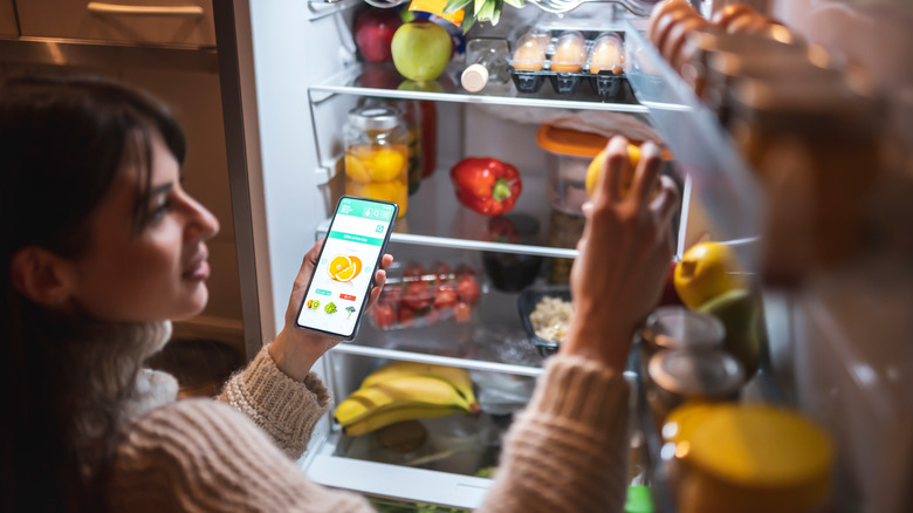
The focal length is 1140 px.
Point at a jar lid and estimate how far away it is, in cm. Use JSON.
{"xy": [762, 449], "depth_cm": 65.3}
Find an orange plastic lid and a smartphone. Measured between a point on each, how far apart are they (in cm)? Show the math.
Orange plastic lid: at (577, 142), depth ≈ 132.7 cm
Smartphone: at (347, 266), depth ≈ 112.8 cm
Offset in the image plane ≈ 28.8 cm
Depth offset = 132.7 − 112.8 = 19.9 cm
Total distance = √(offset in the image plane² + depth offset²) = √(28.8² + 19.9²) = 35.0 cm
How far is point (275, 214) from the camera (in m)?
1.292
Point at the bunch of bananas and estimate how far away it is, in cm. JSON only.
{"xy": [406, 396], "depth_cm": 146.2}
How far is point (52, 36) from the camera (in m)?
1.260
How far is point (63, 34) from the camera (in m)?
1.255
